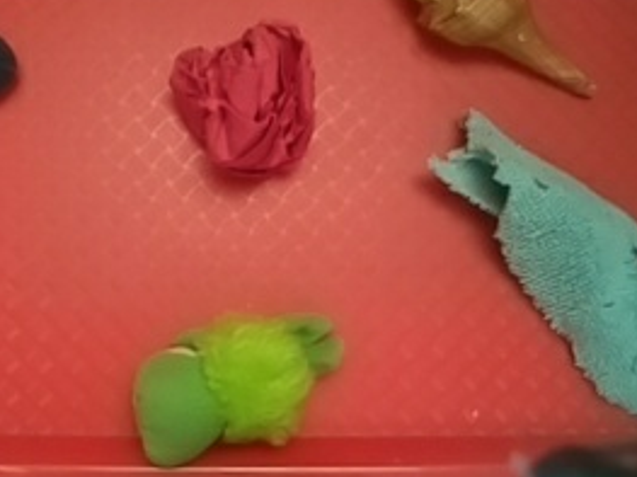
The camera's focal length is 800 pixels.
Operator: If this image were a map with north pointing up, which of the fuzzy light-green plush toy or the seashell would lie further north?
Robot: the seashell
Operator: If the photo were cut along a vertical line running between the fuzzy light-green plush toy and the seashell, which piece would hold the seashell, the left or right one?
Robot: right
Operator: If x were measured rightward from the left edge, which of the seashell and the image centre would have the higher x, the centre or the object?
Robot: the object
